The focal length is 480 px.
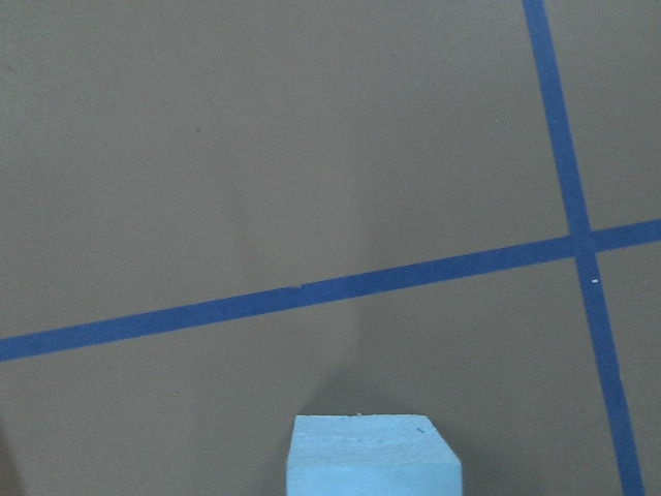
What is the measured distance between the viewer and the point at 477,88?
8.80 inches

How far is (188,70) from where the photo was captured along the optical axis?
0.221m

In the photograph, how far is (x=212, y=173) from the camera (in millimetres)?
219

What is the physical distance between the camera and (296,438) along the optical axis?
0.185 meters

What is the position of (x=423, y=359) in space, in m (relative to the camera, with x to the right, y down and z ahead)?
(0.043, 0.050, 0.218)

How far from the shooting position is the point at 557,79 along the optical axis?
22.5 centimetres

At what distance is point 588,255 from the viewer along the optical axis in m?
0.222

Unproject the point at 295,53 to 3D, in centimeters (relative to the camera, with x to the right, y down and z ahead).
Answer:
(-1.6, -9.1, 22.2)

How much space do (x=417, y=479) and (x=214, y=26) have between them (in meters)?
0.207

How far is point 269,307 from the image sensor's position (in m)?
0.217

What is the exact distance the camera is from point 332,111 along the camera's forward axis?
22.2 centimetres

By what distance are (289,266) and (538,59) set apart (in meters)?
0.152

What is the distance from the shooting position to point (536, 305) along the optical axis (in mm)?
220

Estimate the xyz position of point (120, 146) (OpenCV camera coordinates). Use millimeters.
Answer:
(-96, -47, 219)

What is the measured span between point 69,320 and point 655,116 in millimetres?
287

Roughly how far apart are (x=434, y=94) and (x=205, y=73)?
106 millimetres

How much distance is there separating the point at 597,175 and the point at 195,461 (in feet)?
0.741

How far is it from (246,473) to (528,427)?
0.424 feet
